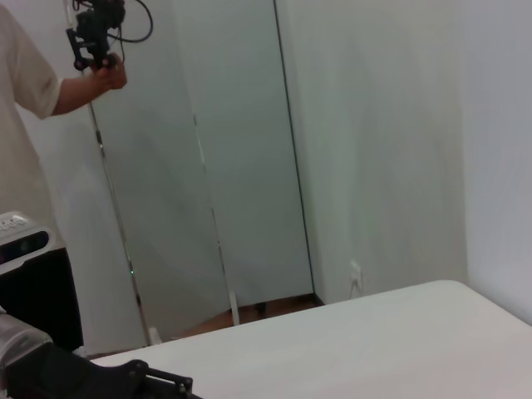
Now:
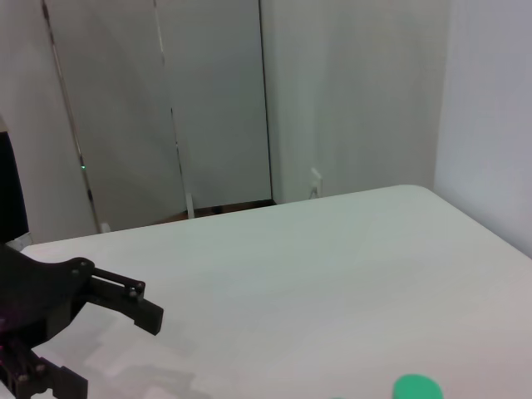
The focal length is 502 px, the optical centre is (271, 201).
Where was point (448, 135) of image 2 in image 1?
[474, 232]
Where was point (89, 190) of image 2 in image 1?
[137, 295]
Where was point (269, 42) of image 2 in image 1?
[300, 146]
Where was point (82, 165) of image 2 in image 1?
[131, 270]
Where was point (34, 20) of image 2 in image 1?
[89, 144]
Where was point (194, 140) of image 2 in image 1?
[234, 239]
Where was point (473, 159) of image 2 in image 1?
[500, 254]
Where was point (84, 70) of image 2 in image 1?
[133, 184]
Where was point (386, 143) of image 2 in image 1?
[418, 236]
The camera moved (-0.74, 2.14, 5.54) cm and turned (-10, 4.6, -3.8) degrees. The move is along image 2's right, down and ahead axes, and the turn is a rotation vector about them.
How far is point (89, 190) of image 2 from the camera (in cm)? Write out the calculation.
Same point in image 1: (137, 295)
Lens distortion: small
With the camera's turn undone = (137, 295) rotated by (10, -4.6, 3.8) degrees = (92, 197)
Shift in y = 197 - 190 = 7 px, too small to triangulate
Depth ≈ 172.0 cm
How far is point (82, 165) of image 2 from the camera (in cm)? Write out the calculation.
Same point in image 1: (131, 270)
Lens distortion: small
With the camera's turn undone = (131, 270) rotated by (10, -4.6, 3.8) degrees = (86, 172)
Shift in y = 172 - 165 = 7 px, too small to triangulate
Depth ≈ 167.7 cm
